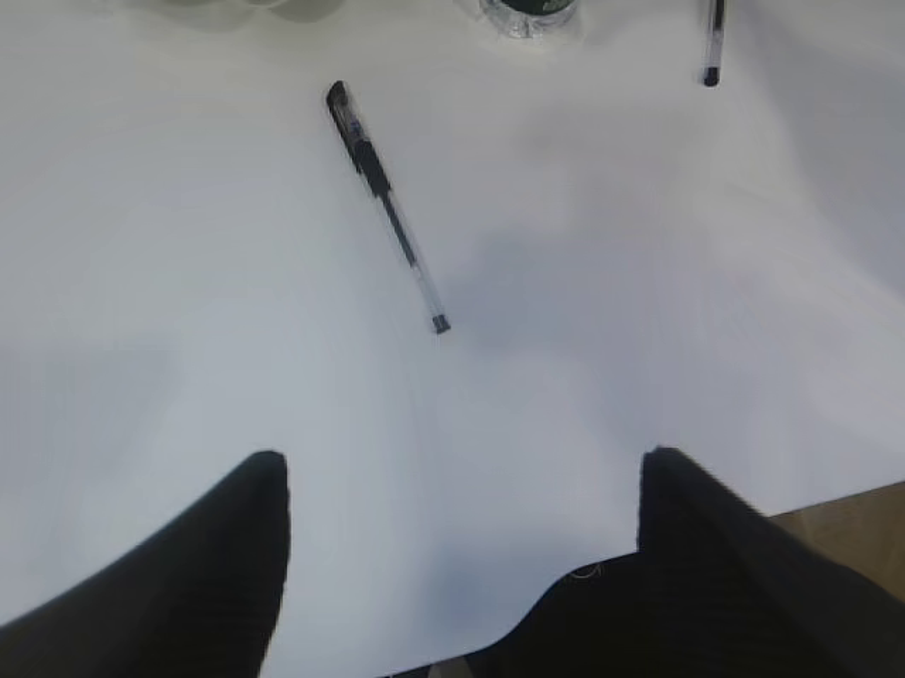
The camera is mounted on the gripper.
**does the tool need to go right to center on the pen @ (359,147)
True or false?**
False

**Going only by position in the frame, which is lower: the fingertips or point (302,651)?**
Point (302,651)

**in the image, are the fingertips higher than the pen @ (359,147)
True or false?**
False

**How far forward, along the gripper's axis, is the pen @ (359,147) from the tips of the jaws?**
About 11.3 inches

